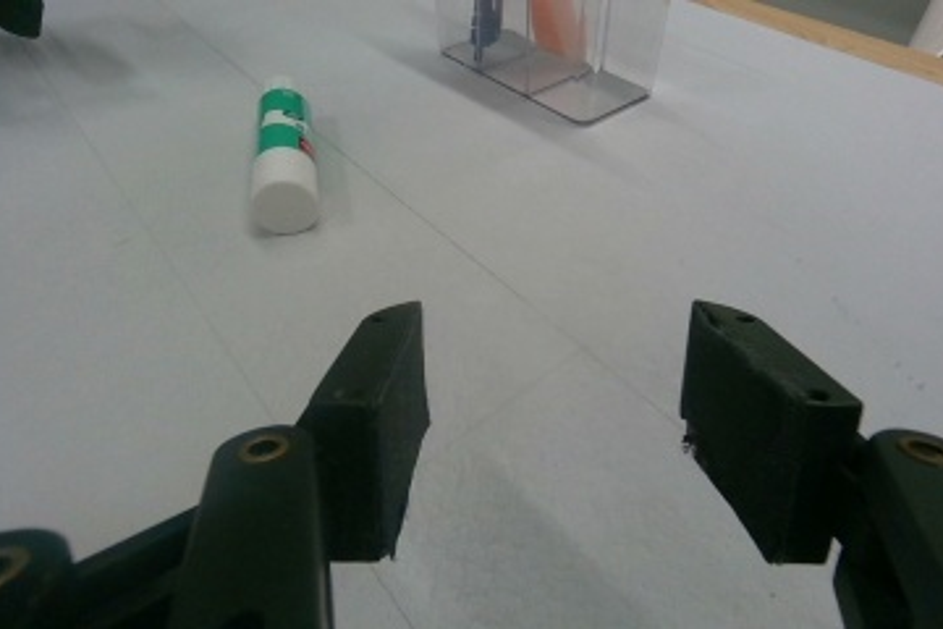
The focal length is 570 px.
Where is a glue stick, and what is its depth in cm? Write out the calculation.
Pixel: (284, 166)
Opposite edges: (258, 154), (313, 154)
Apparent size = 313 - 258 = 55 px
Physical size ≈ 2.1 cm
Depth = focal length × physical size / apparent size = 570 × 2.1 / 55 = 21.8 cm
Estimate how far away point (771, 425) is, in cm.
7.6
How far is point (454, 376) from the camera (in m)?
0.185
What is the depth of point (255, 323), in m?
0.200
